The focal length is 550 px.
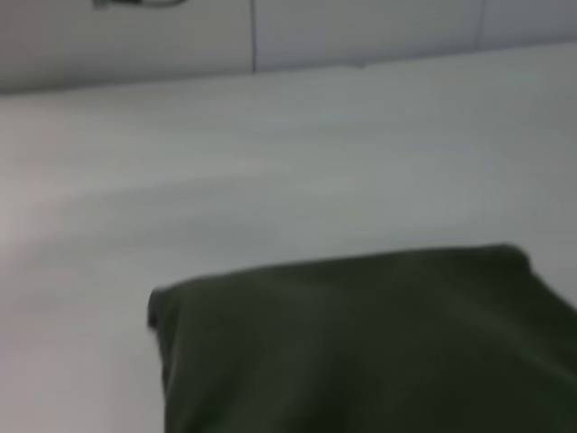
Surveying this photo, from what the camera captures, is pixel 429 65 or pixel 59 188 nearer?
pixel 59 188

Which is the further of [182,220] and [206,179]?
[206,179]

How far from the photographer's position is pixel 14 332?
0.338m

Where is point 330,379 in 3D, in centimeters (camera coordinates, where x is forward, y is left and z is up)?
(30.0, -2.3, -8.9)

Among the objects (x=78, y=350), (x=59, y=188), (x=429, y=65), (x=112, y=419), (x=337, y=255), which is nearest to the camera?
(x=112, y=419)

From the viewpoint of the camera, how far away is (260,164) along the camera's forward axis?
0.548 meters

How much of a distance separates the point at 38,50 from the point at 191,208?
407 mm

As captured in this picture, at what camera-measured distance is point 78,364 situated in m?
0.316

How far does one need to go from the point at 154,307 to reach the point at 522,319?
232 mm

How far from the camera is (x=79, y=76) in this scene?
0.754m

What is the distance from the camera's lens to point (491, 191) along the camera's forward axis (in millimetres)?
503

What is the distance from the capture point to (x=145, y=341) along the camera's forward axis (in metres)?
0.333

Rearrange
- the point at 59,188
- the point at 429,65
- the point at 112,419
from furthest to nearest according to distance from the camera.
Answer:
1. the point at 429,65
2. the point at 59,188
3. the point at 112,419

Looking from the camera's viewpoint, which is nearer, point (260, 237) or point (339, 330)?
point (339, 330)

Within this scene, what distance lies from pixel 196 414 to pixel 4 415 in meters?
0.100

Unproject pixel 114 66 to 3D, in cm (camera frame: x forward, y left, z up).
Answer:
(76.3, 23.8, 20.5)

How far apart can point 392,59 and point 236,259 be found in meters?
0.607

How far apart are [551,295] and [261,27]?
583mm

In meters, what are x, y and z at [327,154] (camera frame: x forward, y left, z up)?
(0.570, -0.041, 0.065)

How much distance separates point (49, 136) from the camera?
23.50 inches

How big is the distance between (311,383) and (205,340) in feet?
0.223

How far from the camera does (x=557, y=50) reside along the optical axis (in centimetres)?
93.9

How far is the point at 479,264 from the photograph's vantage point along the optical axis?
1.314 feet
